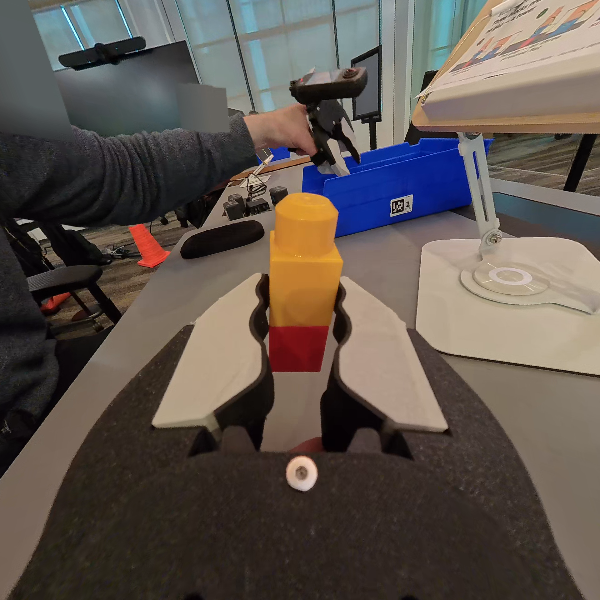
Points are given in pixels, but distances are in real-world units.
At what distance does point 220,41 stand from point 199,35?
292mm

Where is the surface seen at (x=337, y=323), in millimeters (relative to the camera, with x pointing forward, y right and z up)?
(104, 15, -10)

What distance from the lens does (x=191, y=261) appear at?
51.7cm

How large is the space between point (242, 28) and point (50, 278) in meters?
5.101

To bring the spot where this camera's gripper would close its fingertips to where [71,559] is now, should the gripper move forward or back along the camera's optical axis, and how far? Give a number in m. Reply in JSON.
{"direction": "back", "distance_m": 0.103}

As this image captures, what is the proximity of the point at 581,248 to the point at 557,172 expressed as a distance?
11.340 ft

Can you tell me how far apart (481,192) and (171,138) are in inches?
20.35

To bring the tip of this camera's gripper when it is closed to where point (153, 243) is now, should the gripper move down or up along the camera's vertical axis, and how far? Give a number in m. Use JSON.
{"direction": "up", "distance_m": 0.583}

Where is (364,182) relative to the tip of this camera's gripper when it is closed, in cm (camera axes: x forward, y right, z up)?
(26.4, 10.3, 17.9)

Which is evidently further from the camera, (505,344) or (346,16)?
(346,16)

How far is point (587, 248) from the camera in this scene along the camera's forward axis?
29.4cm

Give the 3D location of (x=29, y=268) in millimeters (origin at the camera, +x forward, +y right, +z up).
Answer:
(1522, -1635, 188)

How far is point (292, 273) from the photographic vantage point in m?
0.108

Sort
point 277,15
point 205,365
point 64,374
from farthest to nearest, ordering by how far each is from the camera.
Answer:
point 277,15 → point 64,374 → point 205,365

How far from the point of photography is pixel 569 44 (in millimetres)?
146

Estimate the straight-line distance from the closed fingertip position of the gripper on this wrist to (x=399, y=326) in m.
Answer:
0.065

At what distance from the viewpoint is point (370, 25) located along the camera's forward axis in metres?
3.897

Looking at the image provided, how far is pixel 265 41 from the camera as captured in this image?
12.560 ft

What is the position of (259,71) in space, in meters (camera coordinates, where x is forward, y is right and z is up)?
(4.004, -0.644, 3.636)

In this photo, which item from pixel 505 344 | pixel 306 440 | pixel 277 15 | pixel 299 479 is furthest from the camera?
pixel 277 15

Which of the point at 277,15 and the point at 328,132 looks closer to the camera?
the point at 328,132

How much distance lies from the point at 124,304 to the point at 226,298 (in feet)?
7.812

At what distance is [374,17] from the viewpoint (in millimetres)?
3851

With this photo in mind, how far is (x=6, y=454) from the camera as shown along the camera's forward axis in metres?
0.242

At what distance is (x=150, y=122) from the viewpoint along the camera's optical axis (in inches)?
119.49

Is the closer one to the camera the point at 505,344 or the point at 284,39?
the point at 505,344

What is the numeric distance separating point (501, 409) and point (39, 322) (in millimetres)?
509
